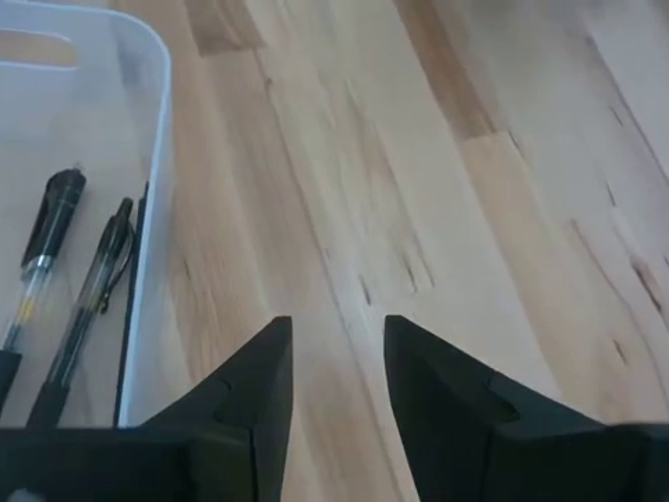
Q: For this image, is the camera closer to the point at x=49, y=456 or not, when compared with the point at x=278, y=147? Write 1 for yes and 0 for no.
A: 1
Q: Which sits closer to the camera, the point at x=604, y=398 or the point at x=48, y=407, in this frame?
A: point at x=48, y=407
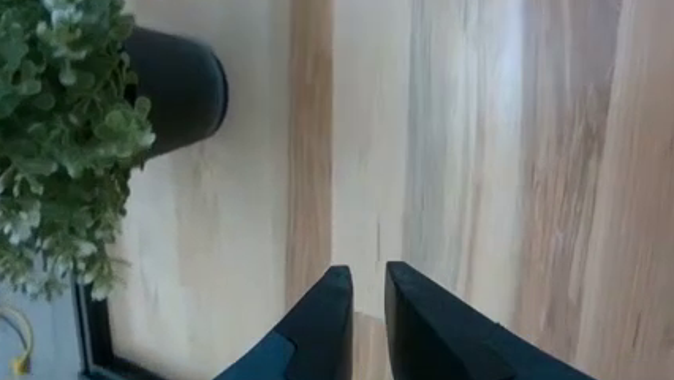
Q: For this image, is the camera closer to the point at x=538, y=192 or not, when compared with the point at x=8, y=317? Write 1 for yes and 0 for no.
A: 1
Q: Which sits closer to the camera, the point at x=508, y=187 or the point at x=168, y=29, in this frame?
A: point at x=508, y=187
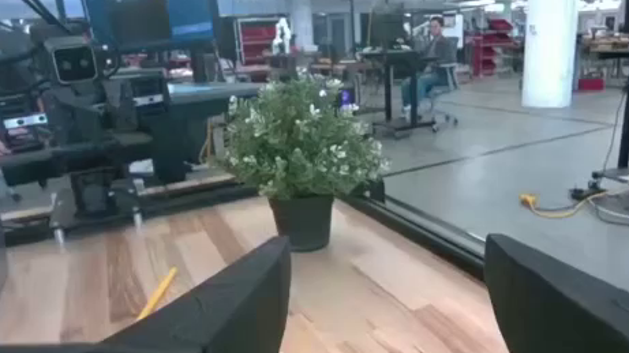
Q: For this image, is the camera closer to the point at x=603, y=243 or not, when compared with the point at x=444, y=85? Write 1 for yes and 0 for no.
A: 1
Q: Which sits closer to the camera, the point at x=497, y=25 or the point at x=448, y=280, in this frame?
A: point at x=448, y=280
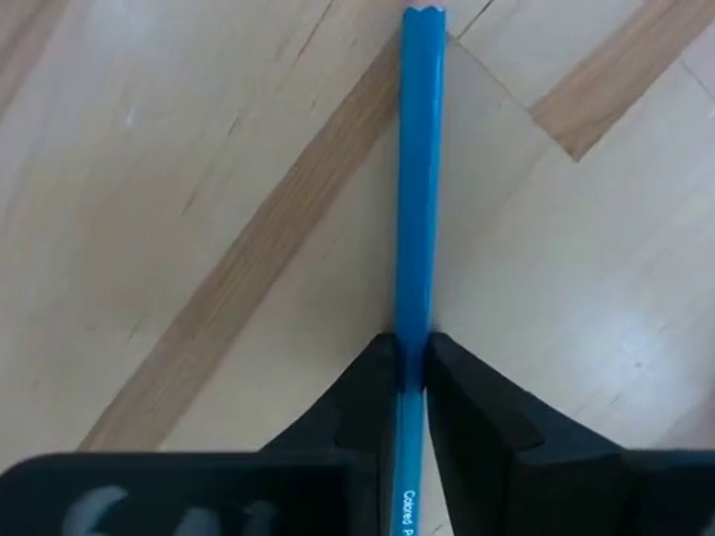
Q: For this image, is the camera closer to the point at x=155, y=432 or not, when compared with the point at x=309, y=45? Write 1 for yes and 0 for no.
A: 0
